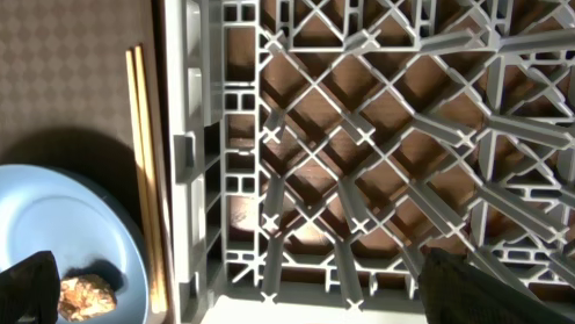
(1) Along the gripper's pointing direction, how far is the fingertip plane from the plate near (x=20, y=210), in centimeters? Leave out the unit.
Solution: 22.2
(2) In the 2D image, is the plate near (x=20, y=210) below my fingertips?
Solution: no
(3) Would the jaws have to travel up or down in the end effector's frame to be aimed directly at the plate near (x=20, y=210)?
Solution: down
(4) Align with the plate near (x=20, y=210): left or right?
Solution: left
